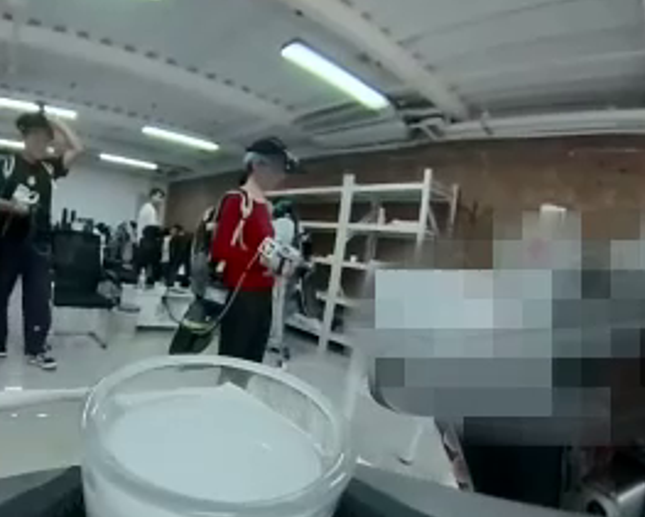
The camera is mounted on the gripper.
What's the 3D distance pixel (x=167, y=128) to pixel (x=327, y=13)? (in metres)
3.43
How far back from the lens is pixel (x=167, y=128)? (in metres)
5.02
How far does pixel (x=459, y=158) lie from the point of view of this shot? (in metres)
4.22
